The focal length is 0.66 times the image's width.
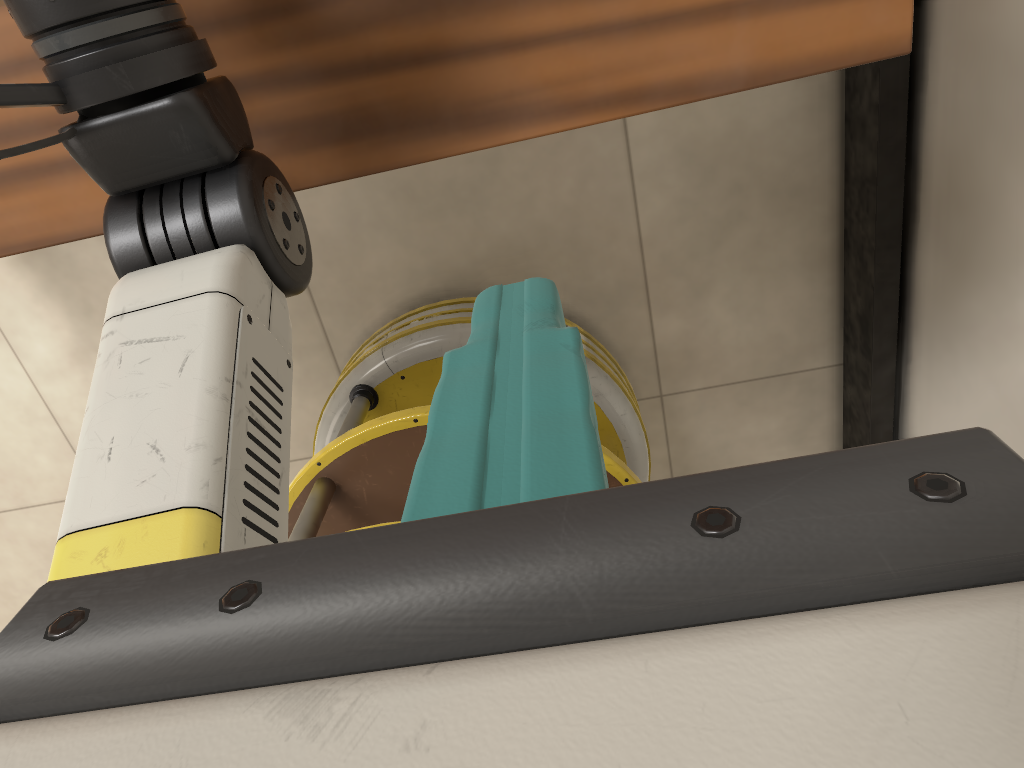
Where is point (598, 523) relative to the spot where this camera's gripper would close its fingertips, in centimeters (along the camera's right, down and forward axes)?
(0.6, 3.1, -11.4)

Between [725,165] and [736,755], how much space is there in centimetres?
119.6

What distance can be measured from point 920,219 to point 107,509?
1.14 meters

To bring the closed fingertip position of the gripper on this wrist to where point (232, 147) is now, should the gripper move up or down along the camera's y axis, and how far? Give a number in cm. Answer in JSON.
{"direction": "up", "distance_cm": 9.0}

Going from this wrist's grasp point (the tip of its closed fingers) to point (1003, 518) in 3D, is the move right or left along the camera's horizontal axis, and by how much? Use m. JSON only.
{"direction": "right", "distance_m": 0.040}

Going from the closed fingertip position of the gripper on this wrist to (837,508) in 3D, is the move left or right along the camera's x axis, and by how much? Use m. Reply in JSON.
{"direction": "right", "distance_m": 0.028}

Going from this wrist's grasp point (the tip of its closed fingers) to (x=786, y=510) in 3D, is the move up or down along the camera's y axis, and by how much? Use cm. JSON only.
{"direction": "down", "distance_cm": 2.9}

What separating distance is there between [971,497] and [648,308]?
47.70 inches

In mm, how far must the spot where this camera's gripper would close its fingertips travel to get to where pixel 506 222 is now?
1029

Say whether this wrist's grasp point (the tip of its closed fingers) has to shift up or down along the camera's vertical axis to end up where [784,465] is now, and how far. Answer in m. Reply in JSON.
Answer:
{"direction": "down", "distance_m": 0.025}

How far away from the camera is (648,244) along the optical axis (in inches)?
46.95

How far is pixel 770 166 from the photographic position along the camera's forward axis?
112.7cm

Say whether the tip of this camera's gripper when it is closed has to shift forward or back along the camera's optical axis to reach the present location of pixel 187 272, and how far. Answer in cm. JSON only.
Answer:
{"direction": "forward", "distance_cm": 10.3}

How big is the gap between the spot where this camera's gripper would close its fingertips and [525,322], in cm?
3.3

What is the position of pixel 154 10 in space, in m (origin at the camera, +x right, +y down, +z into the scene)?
(-0.145, -0.151, 0.278)

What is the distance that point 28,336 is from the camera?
130.0 centimetres

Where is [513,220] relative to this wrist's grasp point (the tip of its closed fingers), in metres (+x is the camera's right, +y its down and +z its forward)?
(-0.001, -0.264, 0.993)

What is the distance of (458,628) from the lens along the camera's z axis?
63 millimetres

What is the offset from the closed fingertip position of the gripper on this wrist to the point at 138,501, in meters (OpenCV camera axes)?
(-0.130, 0.056, 0.048)

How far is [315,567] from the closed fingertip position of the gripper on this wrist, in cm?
11.8
